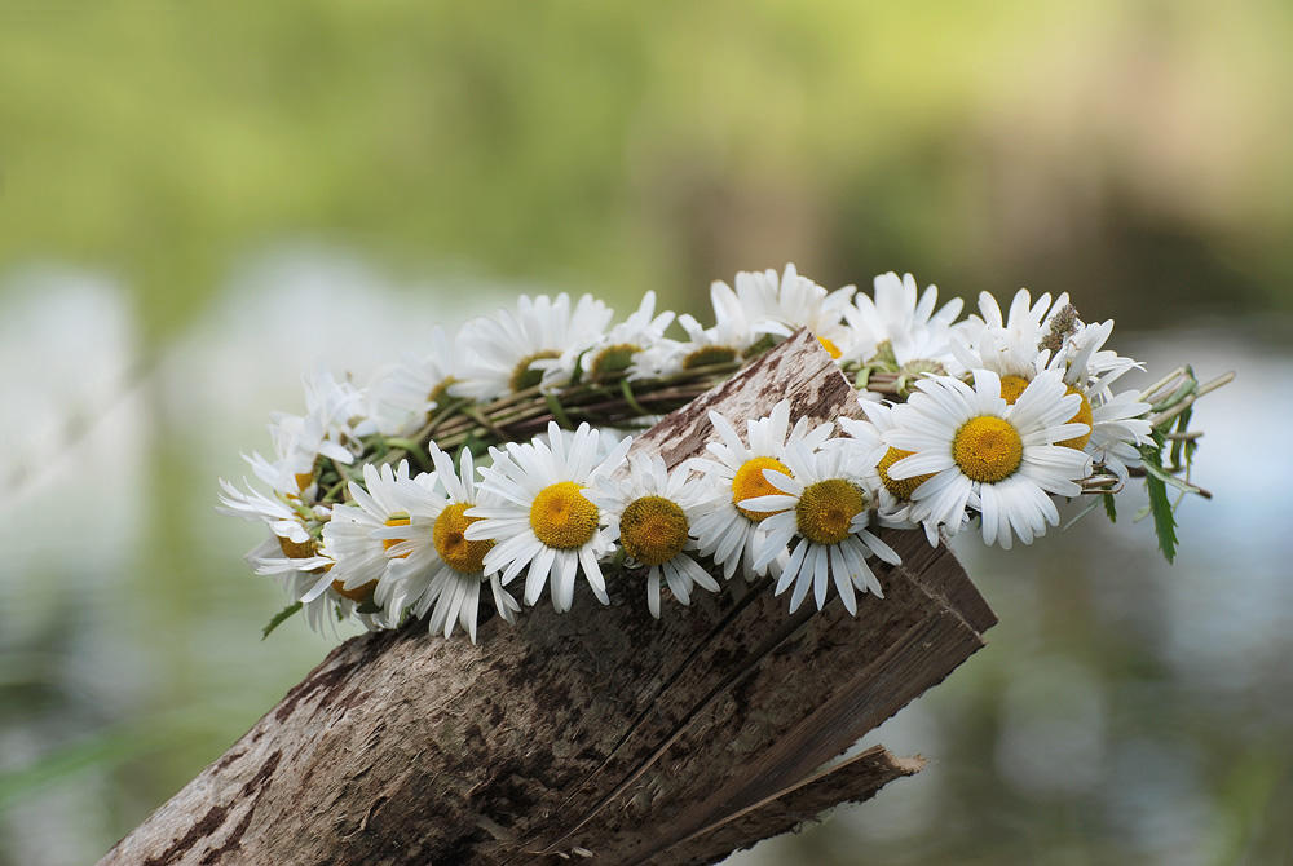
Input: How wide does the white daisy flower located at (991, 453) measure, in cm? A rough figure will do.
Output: 4 cm.
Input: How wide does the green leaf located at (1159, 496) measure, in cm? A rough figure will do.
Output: 1 cm.
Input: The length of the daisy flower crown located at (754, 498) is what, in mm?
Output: 233 mm.
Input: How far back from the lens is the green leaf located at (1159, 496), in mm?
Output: 366 mm.
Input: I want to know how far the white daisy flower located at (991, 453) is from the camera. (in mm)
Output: 341 mm.
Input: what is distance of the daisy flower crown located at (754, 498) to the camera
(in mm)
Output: 348 mm.
